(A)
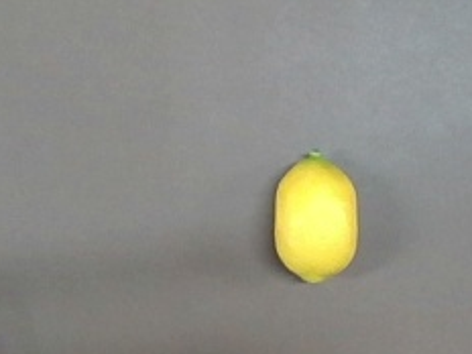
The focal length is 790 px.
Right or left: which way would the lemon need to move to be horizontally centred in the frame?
left
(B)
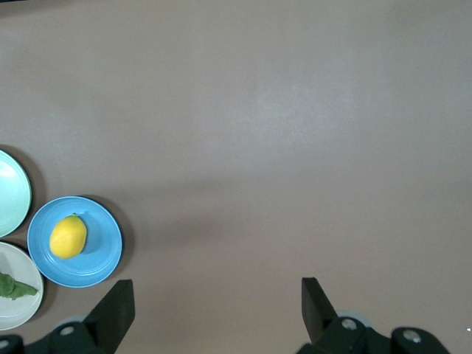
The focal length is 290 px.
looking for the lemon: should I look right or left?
left
